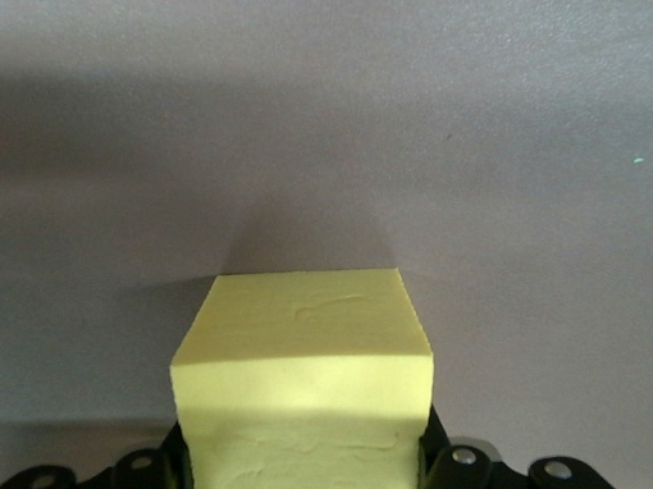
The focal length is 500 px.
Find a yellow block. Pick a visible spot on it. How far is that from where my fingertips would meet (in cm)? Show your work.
Where the fingertips would meet: at (312, 407), depth ≈ 16.4 cm
Yellow block: at (304, 369), depth ≈ 11.3 cm
Ahead = object depth - fingertip depth = 11.3 - 16.4 = -5.1 cm
Right of the fingertips ≈ 0.1 cm
Down from the fingertips ≈ -2.7 cm
Total distance = sqrt(ahead^2 + right^2 + down^2) = sqrt((-5.1)^2 + 0.1^2 + (-2.7)^2) = 5.8 cm
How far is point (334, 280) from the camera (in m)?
0.159
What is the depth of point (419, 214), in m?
0.166
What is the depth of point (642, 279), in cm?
17.6
